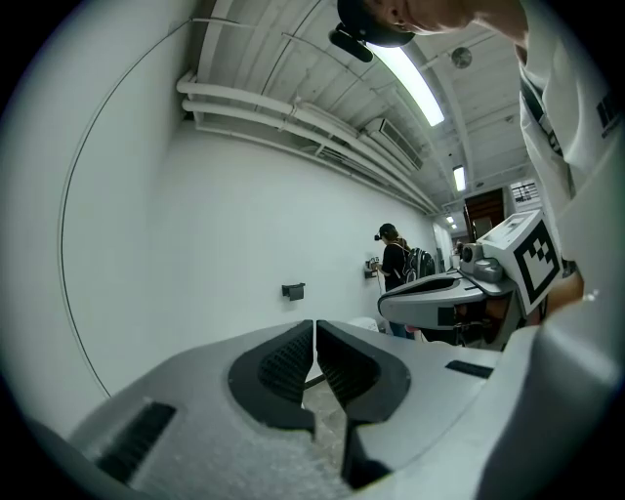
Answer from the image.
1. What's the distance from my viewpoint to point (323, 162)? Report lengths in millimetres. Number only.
1636
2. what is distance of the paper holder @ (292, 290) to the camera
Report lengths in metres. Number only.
1.160
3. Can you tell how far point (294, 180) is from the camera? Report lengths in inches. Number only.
57.7
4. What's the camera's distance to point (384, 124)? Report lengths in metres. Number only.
1.246
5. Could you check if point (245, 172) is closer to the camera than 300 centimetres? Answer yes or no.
yes
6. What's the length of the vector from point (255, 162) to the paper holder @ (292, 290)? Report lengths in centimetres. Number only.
123.4
